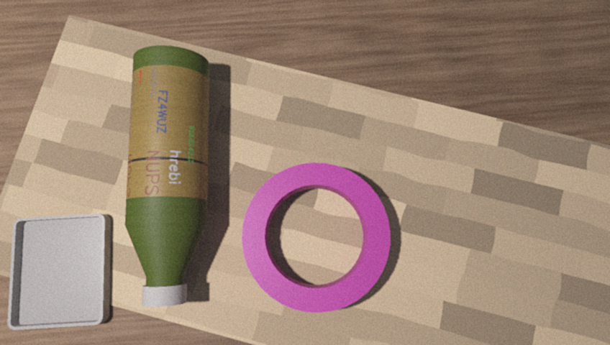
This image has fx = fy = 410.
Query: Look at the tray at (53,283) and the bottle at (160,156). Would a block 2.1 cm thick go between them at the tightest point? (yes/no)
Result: yes
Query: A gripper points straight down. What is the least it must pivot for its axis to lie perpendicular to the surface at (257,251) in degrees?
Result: 0°
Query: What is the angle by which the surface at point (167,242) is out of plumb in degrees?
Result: 60°
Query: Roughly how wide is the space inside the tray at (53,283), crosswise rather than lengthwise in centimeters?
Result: 6.7 cm
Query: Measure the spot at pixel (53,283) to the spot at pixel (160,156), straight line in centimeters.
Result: 14.4 cm
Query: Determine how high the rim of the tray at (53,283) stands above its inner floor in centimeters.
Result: 0.8 cm
